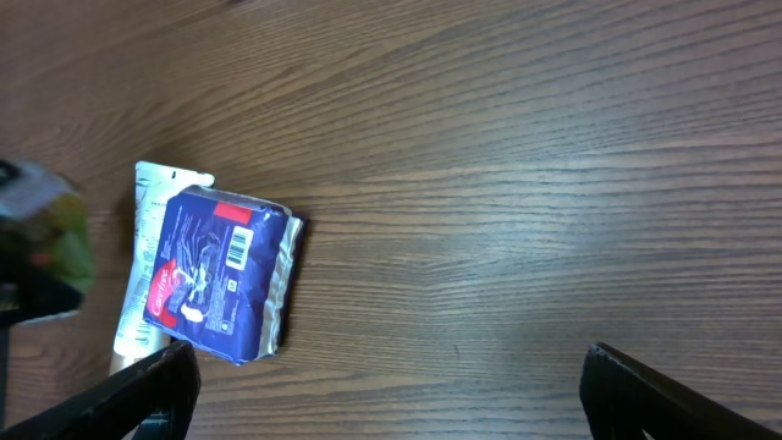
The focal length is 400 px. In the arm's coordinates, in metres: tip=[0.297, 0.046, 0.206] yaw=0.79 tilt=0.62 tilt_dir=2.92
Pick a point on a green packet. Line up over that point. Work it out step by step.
Green packet: at (44, 243)
Going straight down, the gripper lands at: (490, 288)
Error right in the image ≈ -0.336 m
Error up in the image ≈ 0.031 m
Image right, in the arm's axes = (cos(yaw), sin(yaw)) = (cos(0.79), sin(0.79)) = (0.704, 0.710)
Image up, in the arm's axes = (-sin(yaw), cos(yaw)) = (-0.710, 0.704)
Move = error right × image right + error up × image up = -0.336 × (0.704, 0.710) + 0.031 × (-0.710, 0.704) = (-0.259, -0.217) m
Goal = tip + move = (0.297, 0.046) + (-0.259, -0.217) = (0.038, -0.171) m
Length of the move = √((-0.259)² + (-0.217)²) = 0.338 m
Lined up to begin with (within 0.02 m)? 0.338 ≥ 0.02, so no
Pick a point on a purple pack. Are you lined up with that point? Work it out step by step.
Purple pack: at (232, 234)
Going straight down, the gripper lands at: (490, 288)
Error right in the image ≈ -0.196 m
Error up in the image ≈ 0.040 m
Image right, in the arm's axes = (cos(yaw), sin(yaw)) = (cos(0.79), sin(0.79)) = (0.704, 0.710)
Image up, in the arm's axes = (-sin(yaw), cos(yaw)) = (-0.710, 0.704)
Move = error right × image right + error up × image up = -0.196 × (0.704, 0.710) + 0.040 × (-0.710, 0.704) = (-0.166, -0.111) m
Goal = tip + move = (0.297, 0.046) + (-0.166, -0.111) = (0.131, -0.065) m
Length of the move = √((-0.166)² + (-0.111)²) = 0.200 m
Lined up (within 0.02 m)? 0.200 ≥ 0.02, so no
